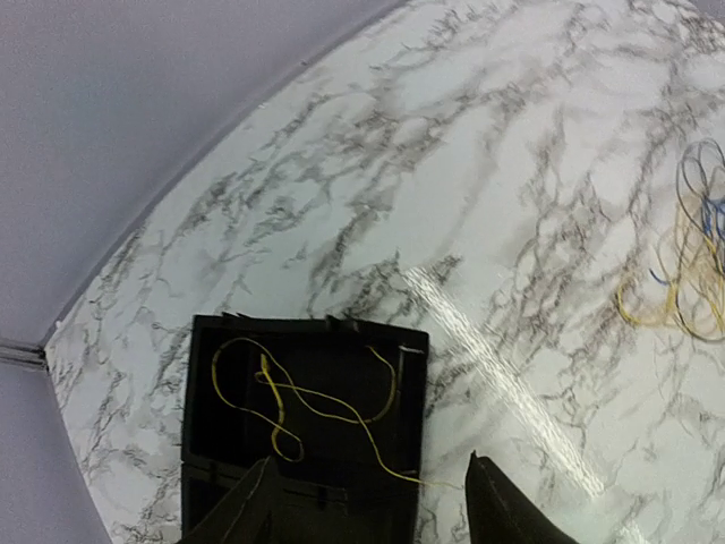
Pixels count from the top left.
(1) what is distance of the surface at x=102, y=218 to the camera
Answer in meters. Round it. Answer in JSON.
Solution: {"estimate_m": 0.44}
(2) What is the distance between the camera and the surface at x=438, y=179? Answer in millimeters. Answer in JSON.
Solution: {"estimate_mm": 347}
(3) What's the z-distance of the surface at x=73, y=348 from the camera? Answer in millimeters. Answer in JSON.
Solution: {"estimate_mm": 436}
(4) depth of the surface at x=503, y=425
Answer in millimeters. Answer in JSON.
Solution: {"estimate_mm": 274}
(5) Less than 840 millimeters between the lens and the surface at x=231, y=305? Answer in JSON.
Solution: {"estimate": true}
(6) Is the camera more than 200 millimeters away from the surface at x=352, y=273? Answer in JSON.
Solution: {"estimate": true}
